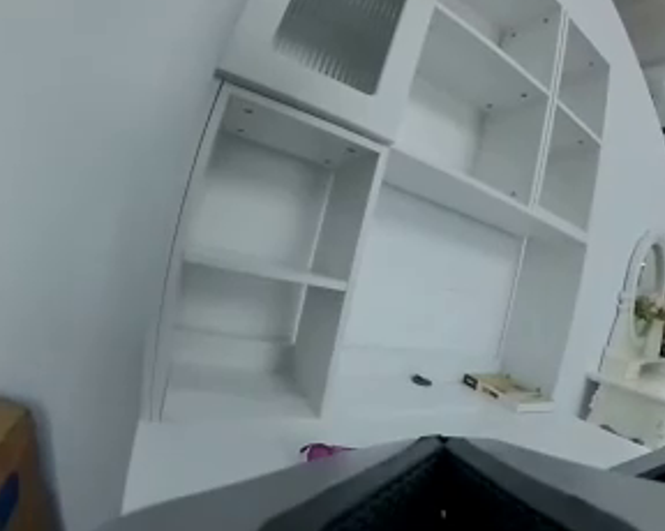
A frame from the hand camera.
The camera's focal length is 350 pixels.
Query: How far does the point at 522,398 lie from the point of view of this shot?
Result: 79.7 centimeters
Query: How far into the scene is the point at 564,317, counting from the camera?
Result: 84.1 centimeters
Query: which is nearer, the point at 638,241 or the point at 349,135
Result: the point at 349,135
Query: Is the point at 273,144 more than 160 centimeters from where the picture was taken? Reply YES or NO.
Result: NO
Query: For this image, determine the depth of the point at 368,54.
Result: 52.7 centimeters
